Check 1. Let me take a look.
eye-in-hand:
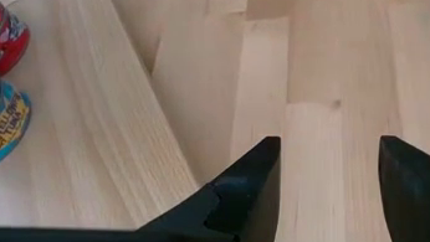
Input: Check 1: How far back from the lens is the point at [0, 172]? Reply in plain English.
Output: The depth is 362mm.
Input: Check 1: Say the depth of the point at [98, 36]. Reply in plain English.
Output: Close to 401mm.
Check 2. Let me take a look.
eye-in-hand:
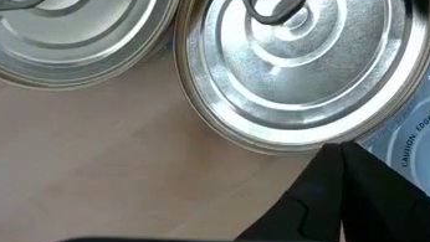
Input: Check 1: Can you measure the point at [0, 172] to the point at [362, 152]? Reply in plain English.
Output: It comes to 288mm.
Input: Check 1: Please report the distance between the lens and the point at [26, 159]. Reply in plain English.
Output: Maybe 359mm.
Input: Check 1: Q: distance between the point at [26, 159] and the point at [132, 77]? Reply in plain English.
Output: Just about 105mm.
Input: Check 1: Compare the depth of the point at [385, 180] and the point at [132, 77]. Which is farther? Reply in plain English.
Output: The point at [132, 77].
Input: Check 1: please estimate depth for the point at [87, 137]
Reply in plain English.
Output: The camera is 346mm from the point at [87, 137].
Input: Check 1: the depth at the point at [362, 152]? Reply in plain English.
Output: Somewhere near 293mm.
